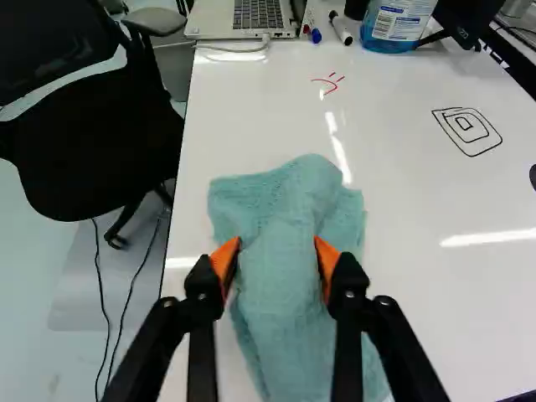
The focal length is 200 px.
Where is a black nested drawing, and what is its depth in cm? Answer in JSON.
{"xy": [469, 131], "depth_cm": 29.4}
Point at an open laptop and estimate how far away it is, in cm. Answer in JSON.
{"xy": [243, 12], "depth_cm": 43.1}
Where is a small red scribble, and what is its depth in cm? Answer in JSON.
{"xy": [328, 81], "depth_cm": 34.4}
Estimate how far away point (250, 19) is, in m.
0.418
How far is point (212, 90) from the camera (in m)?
0.333
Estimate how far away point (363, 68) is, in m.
0.363
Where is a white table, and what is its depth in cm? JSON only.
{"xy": [402, 293], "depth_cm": 19.7}
